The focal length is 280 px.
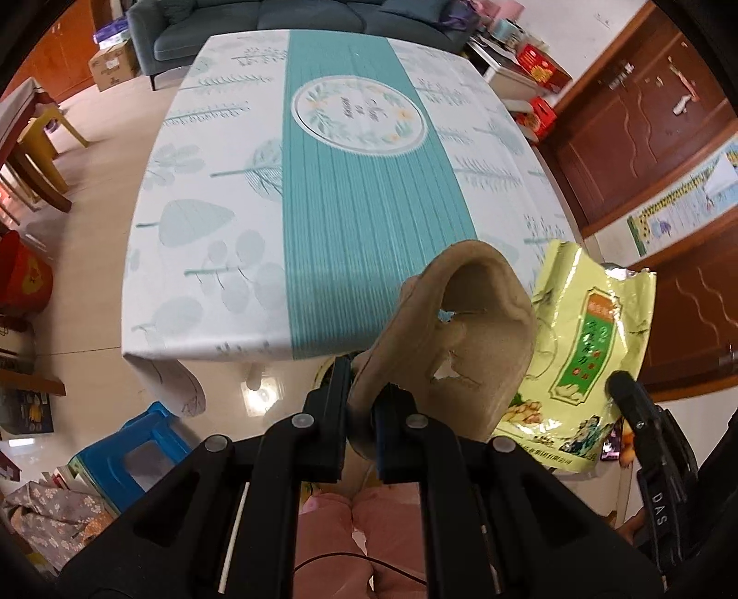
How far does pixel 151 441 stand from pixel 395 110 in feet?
3.35

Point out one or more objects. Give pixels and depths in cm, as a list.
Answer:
- table [220, 193]: 27.2 cm

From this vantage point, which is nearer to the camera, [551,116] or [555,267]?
[555,267]

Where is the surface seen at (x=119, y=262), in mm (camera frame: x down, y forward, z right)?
(-107, 795, -937)

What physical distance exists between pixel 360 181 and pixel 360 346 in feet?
0.61

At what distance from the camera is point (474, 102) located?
18.00 inches

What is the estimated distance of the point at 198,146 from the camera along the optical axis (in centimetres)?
28.3

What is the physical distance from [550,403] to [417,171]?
1.007ft

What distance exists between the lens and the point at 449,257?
0.354 feet

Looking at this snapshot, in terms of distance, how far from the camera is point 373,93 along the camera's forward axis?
384 millimetres

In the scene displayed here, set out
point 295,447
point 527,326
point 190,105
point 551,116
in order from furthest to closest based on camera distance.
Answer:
point 551,116 → point 190,105 → point 527,326 → point 295,447

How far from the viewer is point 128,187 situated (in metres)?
0.88

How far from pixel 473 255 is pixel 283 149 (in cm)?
28.9

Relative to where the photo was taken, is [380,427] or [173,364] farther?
[173,364]

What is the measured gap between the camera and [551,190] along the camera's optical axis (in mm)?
426

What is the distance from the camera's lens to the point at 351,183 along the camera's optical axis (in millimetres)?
313

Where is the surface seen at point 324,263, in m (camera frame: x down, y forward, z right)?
(-0.026, 0.275, -0.037)

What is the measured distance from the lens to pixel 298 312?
25.6 cm
